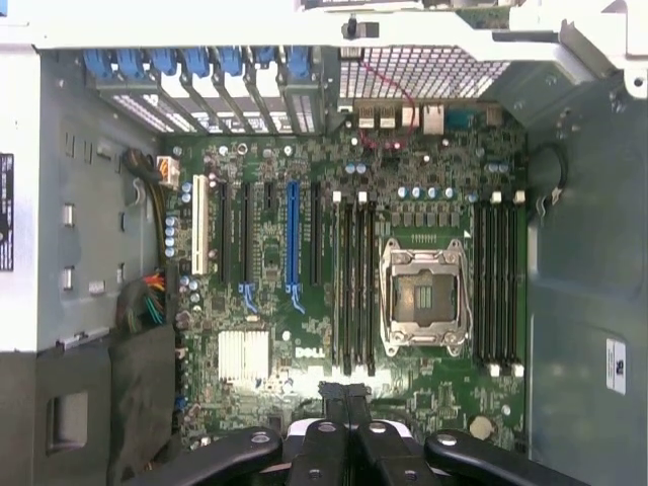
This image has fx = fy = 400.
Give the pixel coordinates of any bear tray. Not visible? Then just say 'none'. none
Find a socket. Give the pixel, then the depth in millimetres. Not visible? Then just say 'none'. <424, 294>, 351 millimetres
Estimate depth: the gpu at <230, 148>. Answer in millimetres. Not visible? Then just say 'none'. none
